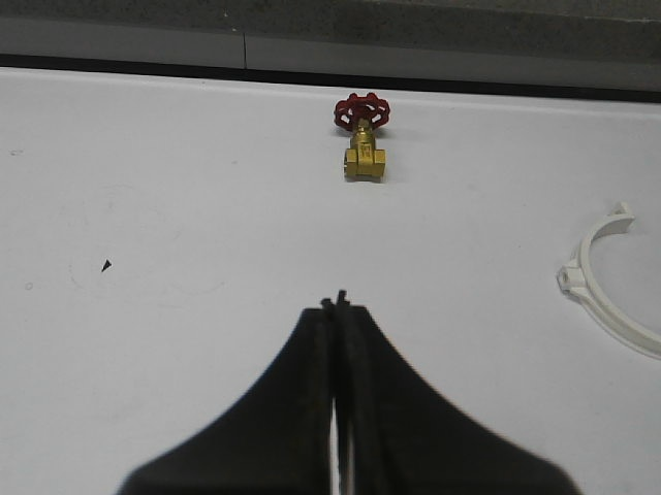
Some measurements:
**Check which of the surface at 418,380 and the surface at 11,415 is farther from the camera.**
The surface at 11,415.

**What's the distance to the surface at 115,105 from the camera position? A rough figure will do. Don't use digits.**
Forty-eight centimetres.

**Taking the surface at 105,296 as the reference, how far behind it is the surface at 216,46 in depth? A rough figure will do. Don't use digits.**
Fourteen centimetres.

